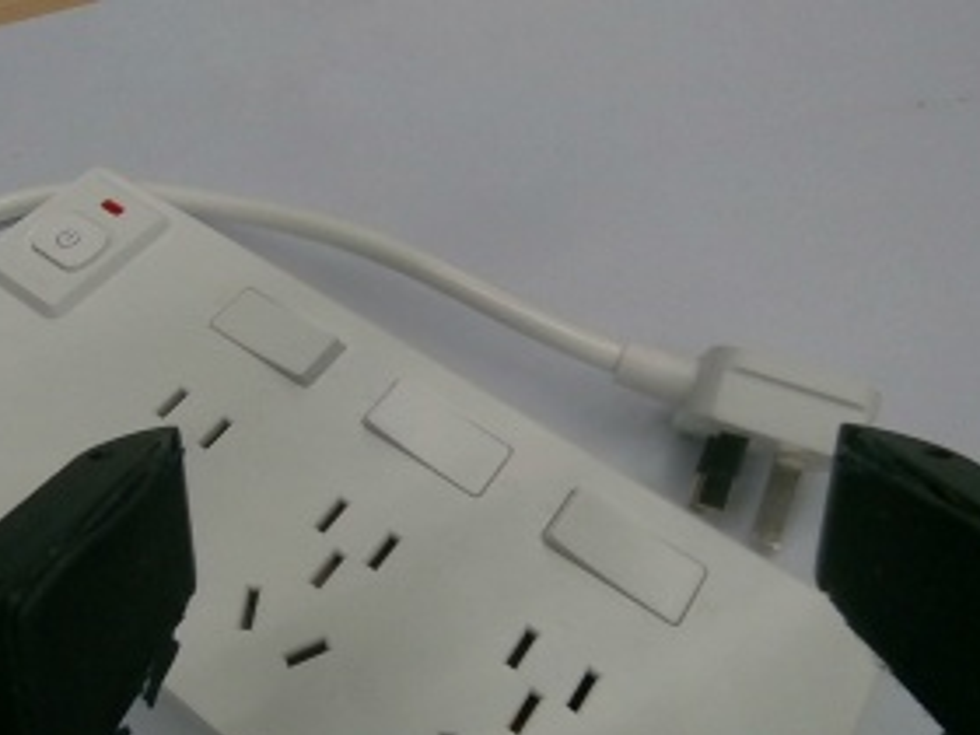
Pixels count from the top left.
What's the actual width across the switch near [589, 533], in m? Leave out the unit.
0.013
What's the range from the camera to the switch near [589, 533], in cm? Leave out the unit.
14.7
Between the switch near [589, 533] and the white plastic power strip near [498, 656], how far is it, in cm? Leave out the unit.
3.0
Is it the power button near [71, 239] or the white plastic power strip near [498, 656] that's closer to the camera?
white plastic power strip
